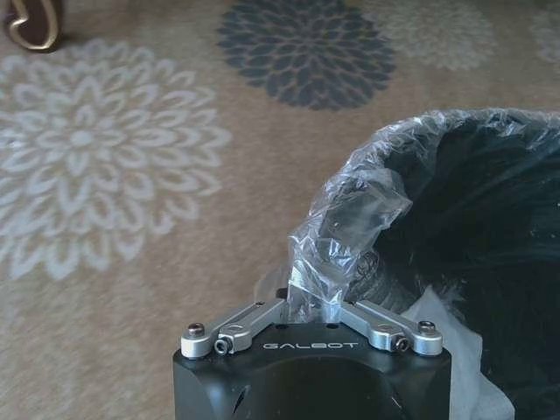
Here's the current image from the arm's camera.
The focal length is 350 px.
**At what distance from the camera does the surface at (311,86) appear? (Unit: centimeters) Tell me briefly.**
66.4 centimetres from the camera.

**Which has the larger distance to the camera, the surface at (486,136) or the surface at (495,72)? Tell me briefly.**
The surface at (495,72), I'd say.

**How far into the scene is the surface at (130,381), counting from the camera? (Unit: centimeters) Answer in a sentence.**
The camera is 40.2 centimetres from the surface at (130,381).

